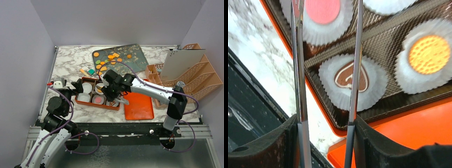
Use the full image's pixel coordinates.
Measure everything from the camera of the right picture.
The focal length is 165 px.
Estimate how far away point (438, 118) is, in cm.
25.2
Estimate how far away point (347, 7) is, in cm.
19.6
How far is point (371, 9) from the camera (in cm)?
19.3
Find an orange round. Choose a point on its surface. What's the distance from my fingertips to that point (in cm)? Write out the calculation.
Where the fingertips would meet: at (327, 117), depth ≈ 14.9 cm
Orange round: at (429, 53), depth ≈ 20.4 cm
Ahead = object depth − fingertip depth = 20.4 − 14.9 = 5.5 cm
Right of the fingertips ≈ 12.5 cm
Down from the fingertips ≈ -7.3 cm
Straight-line distance = √(ahead² + right² + down²) = √(5.5² + 12.5² + (-7.3)²) = 15.5 cm
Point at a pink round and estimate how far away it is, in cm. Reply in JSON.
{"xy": [322, 7], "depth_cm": 20.6}
